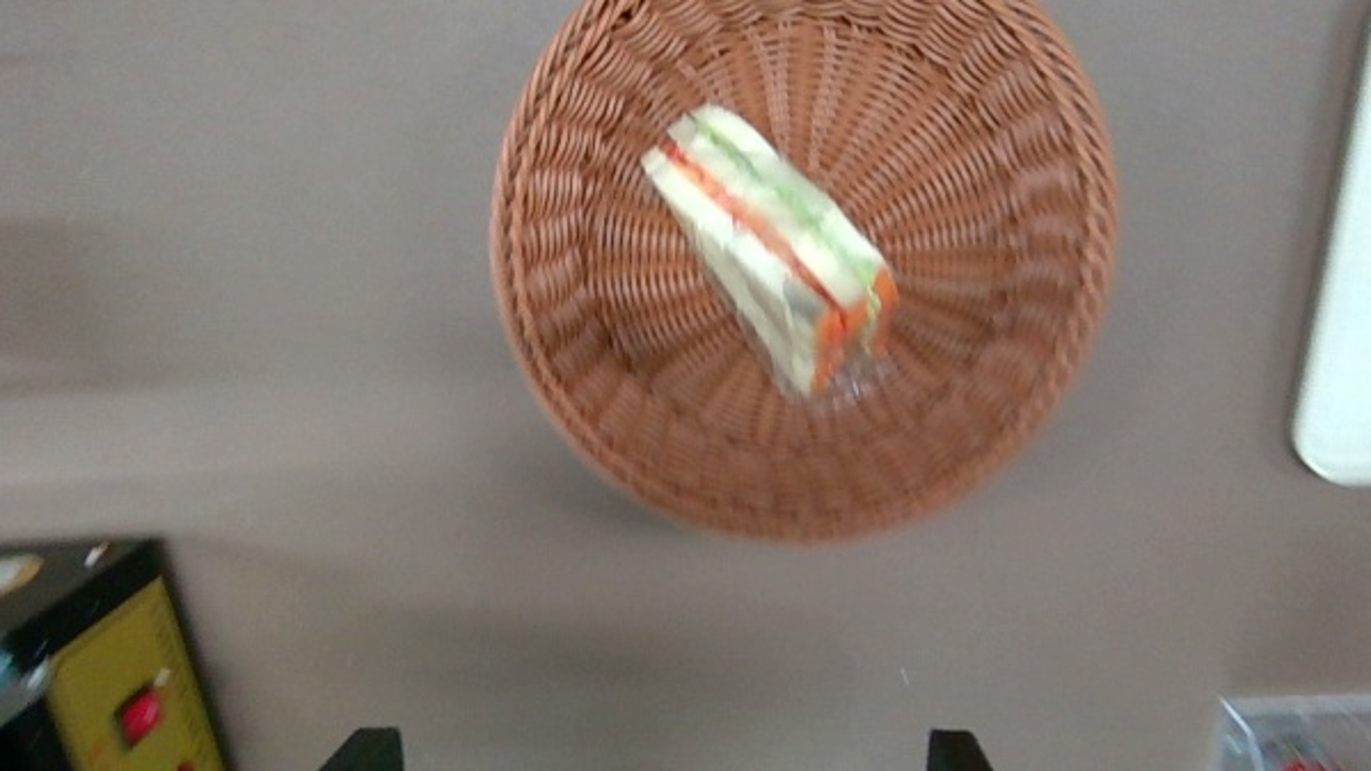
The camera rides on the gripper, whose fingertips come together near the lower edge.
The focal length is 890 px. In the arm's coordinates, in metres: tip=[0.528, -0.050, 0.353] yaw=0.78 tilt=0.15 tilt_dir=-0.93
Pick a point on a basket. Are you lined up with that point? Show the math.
Basket: at (902, 69)
Spot straight below the gripper: (724, 366)
Gap right in the image: about 0.089 m
Gap up in the image: about 0.147 m
Image right, in the arm's axes = (cos(yaw), sin(yaw)) = (cos(0.78), sin(0.78)) = (0.711, 0.703)
Image up, in the arm's axes = (-sin(yaw), cos(yaw)) = (-0.703, 0.711)
Move = gap right * image right + gap up * image up = 0.089 * (0.711, 0.703) + 0.147 * (-0.703, 0.711) = (-0.040, 0.167) m
Target = tip + move = (0.528, -0.050) + (-0.040, 0.167) = (0.488, 0.117) m
Length of the move = sqrt((-0.040)^2 + 0.167^2) = 0.172 m
Lined up (within 0.02 m)? 0.172 >= 0.02, so no
